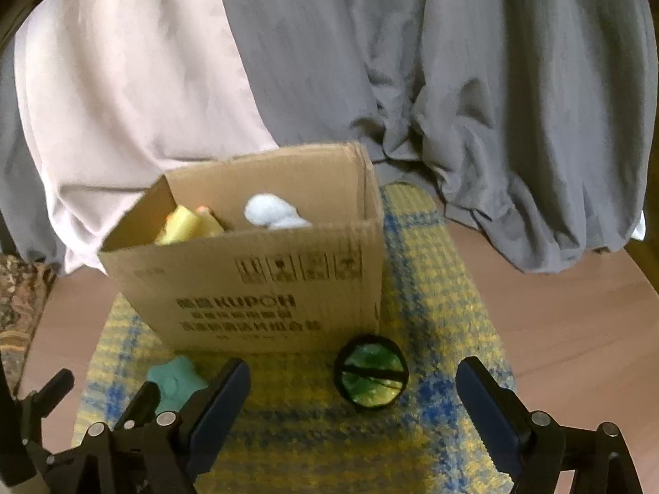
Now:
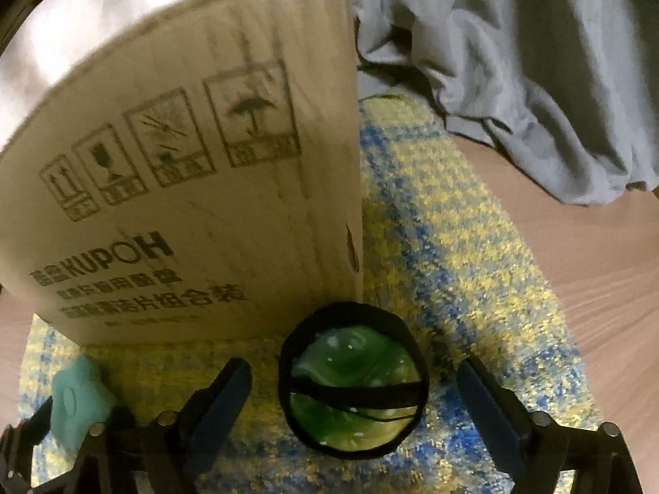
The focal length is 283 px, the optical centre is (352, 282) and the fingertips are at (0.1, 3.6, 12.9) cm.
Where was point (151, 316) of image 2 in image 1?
[257, 334]
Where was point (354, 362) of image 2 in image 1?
[373, 358]
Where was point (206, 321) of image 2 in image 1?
[291, 340]
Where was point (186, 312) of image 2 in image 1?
[282, 334]
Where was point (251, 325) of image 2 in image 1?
[316, 344]
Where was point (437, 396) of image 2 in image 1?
[415, 389]
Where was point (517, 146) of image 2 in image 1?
[494, 231]
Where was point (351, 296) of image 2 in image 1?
[373, 331]
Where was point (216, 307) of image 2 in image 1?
[303, 332]
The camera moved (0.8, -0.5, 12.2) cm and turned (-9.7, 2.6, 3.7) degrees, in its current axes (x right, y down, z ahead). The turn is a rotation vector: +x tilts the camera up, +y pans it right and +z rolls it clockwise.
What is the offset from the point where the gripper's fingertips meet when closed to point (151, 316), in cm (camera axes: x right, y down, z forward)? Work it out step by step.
Same point in image 1: (257, 334)
Lens distortion: too large to triangulate
Depth ≈ 11.3 cm
Right of the camera ≈ -10.0 cm
Down from the camera ≈ 1.7 cm
From the fingertips = (right, down, depth) − fingertips = (-10.0, 1.7, 11.3) − (0.1, 3.6, 12.9) = (-10.1, -1.9, -1.6) cm
Is that point where the fingertips would close? no
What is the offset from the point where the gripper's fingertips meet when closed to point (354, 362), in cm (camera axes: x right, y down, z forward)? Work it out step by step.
Same point in image 1: (373, 358)
Lens distortion: small
With the camera's turn undone = (373, 358) rotated by (9.7, -2.6, -3.7) degrees = (363, 307)
Disparity in y = 307 − 362 = -55 px
Pixels from centre = 307 − 282 = 25 px
Depth = (focal length × move down − pixels from centre × move ahead) ÷ disparity = (283 × (-0.5) − 25 × 12.2) ÷ (-55) = (-141.5 − 305) ÷ (-55) = -446.5 ÷ (-55) = 8.1 cm
Right of the camera = (x − centre x) × depth ÷ focal length = (354 − 352) × 8.1 ÷ 283 = 0.1 cm
Down from the camera = (y − centre y) × depth ÷ focal length = (362 − 282) × 8.1 ÷ 283 = 2.3 cm
From the fingertips = (right, down, depth) − fingertips = (0.1, 2.3, 8.1) − (0.1, 3.6, 12.9) = (0.0, -1.3, -4.8) cm
Is that point where the fingertips would close? no
